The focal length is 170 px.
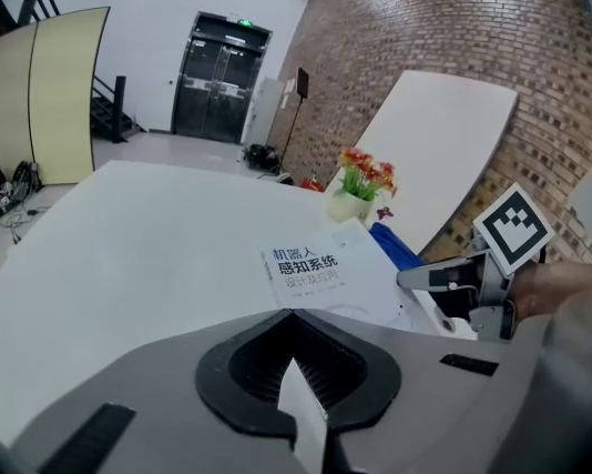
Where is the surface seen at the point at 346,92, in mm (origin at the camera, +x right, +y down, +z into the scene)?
(597, -1643, 1505)

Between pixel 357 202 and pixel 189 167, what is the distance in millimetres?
2726

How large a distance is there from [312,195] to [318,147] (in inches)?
71.01

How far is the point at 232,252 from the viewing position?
0.238m

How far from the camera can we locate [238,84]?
10.745ft

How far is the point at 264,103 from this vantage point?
3110 mm

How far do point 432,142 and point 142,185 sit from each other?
1303mm

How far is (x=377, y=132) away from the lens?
1.055 metres

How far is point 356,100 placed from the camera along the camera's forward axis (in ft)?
4.605

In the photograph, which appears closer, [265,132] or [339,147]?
[339,147]

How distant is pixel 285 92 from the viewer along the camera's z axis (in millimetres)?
2931

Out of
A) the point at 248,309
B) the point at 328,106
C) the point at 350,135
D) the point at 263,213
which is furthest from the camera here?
the point at 328,106

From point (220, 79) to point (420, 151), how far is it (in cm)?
493.4

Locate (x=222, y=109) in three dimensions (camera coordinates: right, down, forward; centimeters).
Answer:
(-195.9, -340.6, 354.5)

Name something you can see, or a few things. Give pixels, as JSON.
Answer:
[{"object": "book", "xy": [320, 272]}]

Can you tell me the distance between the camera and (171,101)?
9.212 feet

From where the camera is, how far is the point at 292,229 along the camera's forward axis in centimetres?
33.4

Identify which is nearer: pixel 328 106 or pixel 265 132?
pixel 328 106
